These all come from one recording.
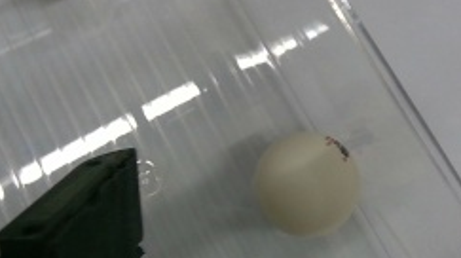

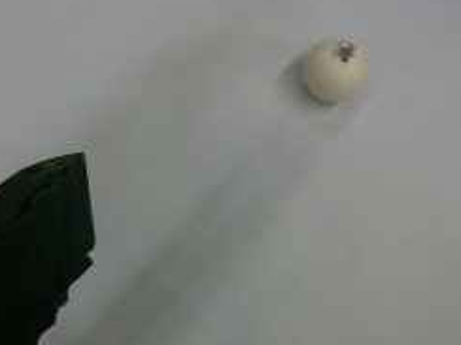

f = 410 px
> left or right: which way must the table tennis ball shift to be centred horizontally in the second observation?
left
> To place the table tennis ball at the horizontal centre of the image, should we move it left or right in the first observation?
left
